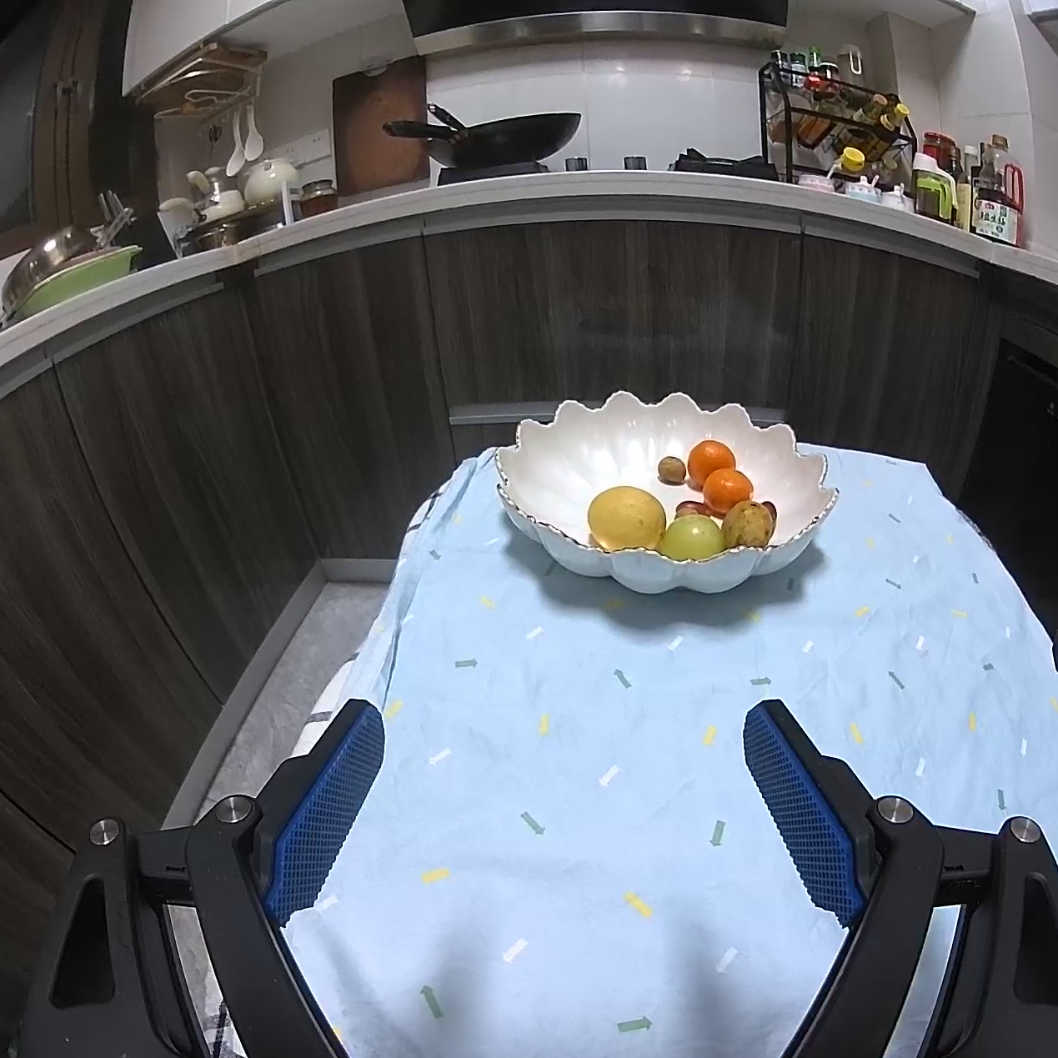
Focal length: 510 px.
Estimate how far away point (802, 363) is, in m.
0.722
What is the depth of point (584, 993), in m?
0.166
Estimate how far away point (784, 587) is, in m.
0.374
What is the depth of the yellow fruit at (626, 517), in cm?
37.9
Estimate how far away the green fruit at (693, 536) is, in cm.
37.4
